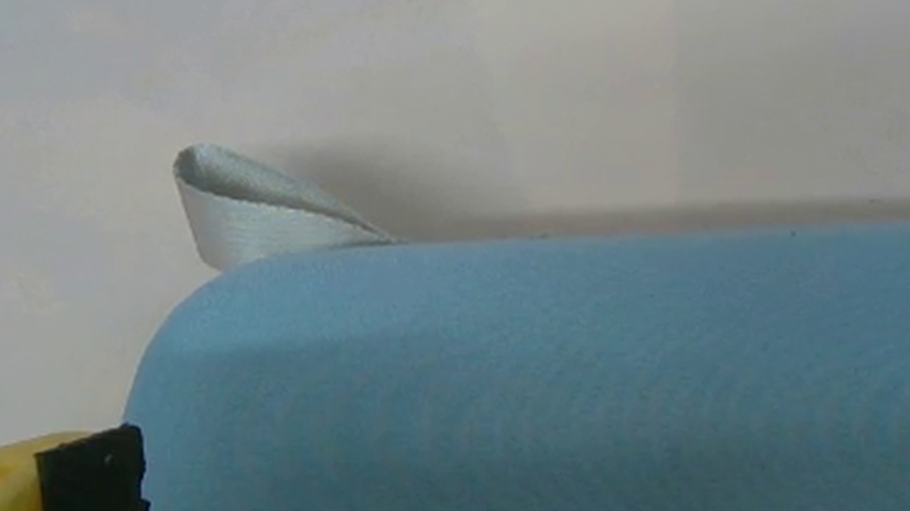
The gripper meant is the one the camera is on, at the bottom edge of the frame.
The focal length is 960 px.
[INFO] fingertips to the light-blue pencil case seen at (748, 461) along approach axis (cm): 1.9
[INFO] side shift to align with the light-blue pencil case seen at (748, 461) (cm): right: 1.7
